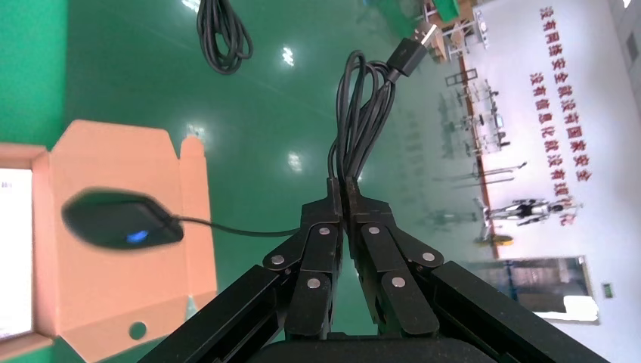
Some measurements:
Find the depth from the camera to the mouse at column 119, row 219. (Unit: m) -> Around 0.473 m
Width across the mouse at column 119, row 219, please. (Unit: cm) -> Around 8.5 cm
